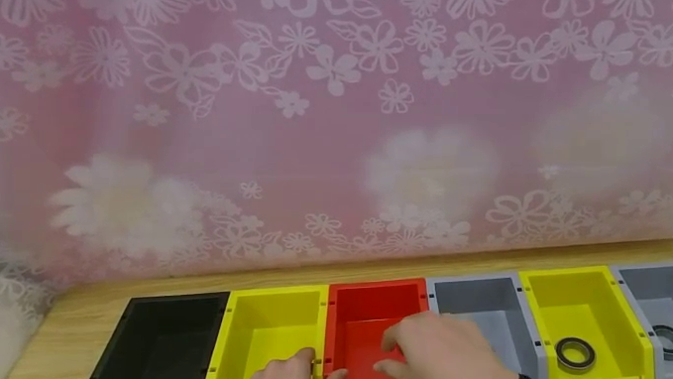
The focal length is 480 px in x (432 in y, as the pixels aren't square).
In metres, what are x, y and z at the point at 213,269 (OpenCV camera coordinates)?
(-0.183, 0.136, 0.765)

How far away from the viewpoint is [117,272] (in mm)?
785

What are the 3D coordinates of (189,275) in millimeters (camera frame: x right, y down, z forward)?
(-222, 148, 783)

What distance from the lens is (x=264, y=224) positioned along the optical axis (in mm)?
679

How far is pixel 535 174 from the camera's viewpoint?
592mm

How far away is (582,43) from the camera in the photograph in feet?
1.554

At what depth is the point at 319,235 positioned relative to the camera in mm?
684

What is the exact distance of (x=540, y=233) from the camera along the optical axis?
655mm

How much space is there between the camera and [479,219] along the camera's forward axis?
25.50 inches

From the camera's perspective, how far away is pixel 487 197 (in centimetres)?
62.2

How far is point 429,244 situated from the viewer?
68.7 cm

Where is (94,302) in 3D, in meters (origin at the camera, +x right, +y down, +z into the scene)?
(-0.355, 0.189, 0.783)
